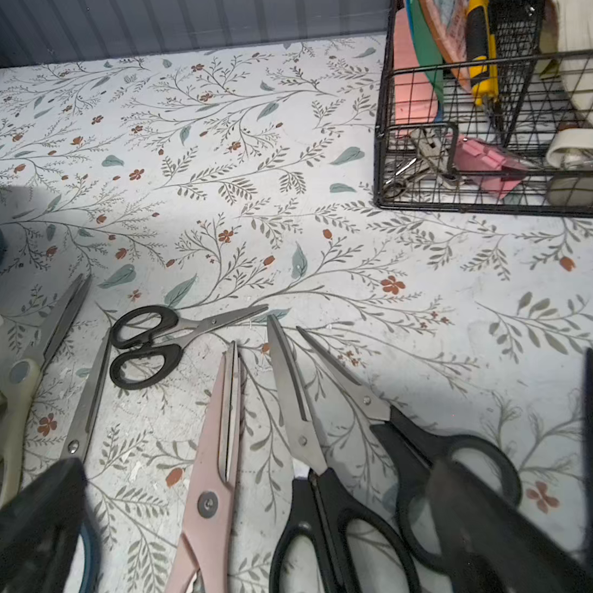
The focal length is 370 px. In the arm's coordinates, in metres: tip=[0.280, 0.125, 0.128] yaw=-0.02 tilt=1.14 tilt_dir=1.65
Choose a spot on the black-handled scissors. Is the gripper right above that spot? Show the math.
Black-handled scissors: pixel (325, 499)
Where the gripper would land: (310, 528)
Gap right in the image ≈ 0.009 m
Gap up in the image ≈ 0.011 m
Image right, in the arm's axes = (cos(yaw), sin(yaw)) = (cos(-0.02), sin(-0.02)) = (1.000, -0.020)
Image up, in the arm's axes = (-sin(yaw), cos(yaw)) = (0.020, 1.000)
Move = gap right × image right + gap up × image up = 0.009 × (1.000, -0.020) + 0.011 × (0.020, 1.000) = (0.009, 0.011) m
Goal = tip + move = (0.280, 0.125) + (0.009, 0.011) = (0.289, 0.136) m
Distance to move = √(0.009² + 0.011²) = 0.014 m
Lined up (within 0.02 m)? 0.014 < 0.02, so yes
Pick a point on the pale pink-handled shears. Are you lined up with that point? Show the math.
Pale pink-handled shears: pixel (207, 505)
Where the gripper would land: (310, 528)
Gap right in the image ≈ -0.056 m
Gap up in the image ≈ 0.011 m
Image right, in the arm's axes = (cos(yaw), sin(yaw)) = (cos(-0.02), sin(-0.02)) = (1.000, -0.020)
Image up, in the arm's axes = (-sin(yaw), cos(yaw)) = (0.020, 1.000)
Move = gap right × image right + gap up × image up = -0.056 × (1.000, -0.020) + 0.011 × (0.020, 1.000) = (-0.056, 0.012) m
Goal = tip + move = (0.280, 0.125) + (-0.056, 0.012) = (0.224, 0.137) m
Distance to move = √((-0.056)² + 0.012²) = 0.057 m
Lined up (within 0.02 m)? 0.057 ≥ 0.02, so no
